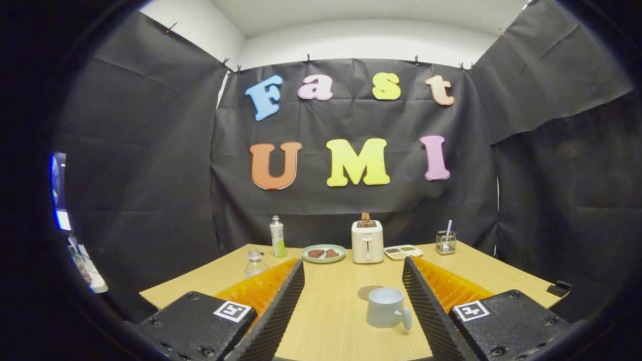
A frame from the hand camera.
camera range to the point at (x=244, y=251): 908 mm
nearest pick (the point at (x=304, y=71), the green-and-white plastic bottle located at (x=277, y=237)): the green-and-white plastic bottle located at (x=277, y=237)
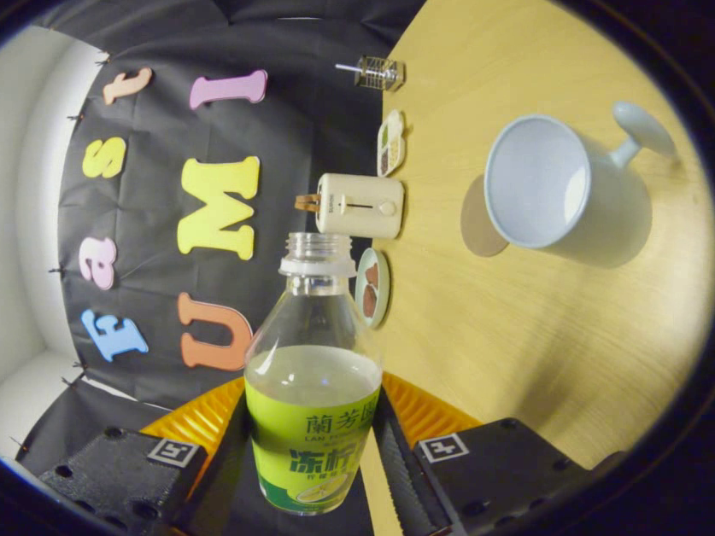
camera range to the uncapped bottle located at (x=312, y=394): 89 mm
nearest pick (the point at (x=275, y=241), the wooden table located at (x=527, y=352)): the wooden table located at (x=527, y=352)
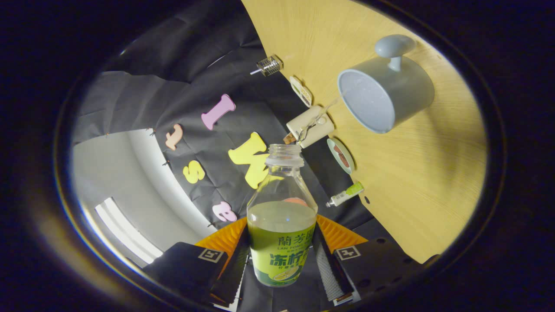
camera range to the green-capped tube located at (x=345, y=194): 589 mm
nearest pick (the bottle located at (x=282, y=225), the pale box located at (x=309, y=126)): the bottle
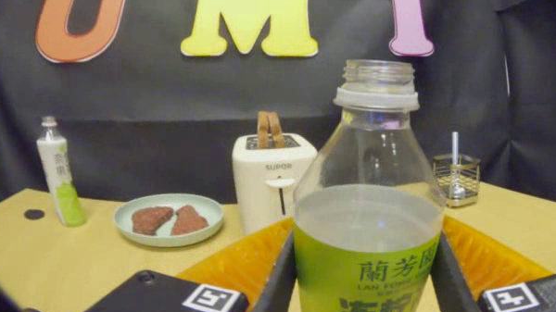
camera range to the bottle located at (x=365, y=224): 95 mm
nearest pick (the plate located at (x=170, y=218), the toaster located at (x=271, y=179)): the toaster
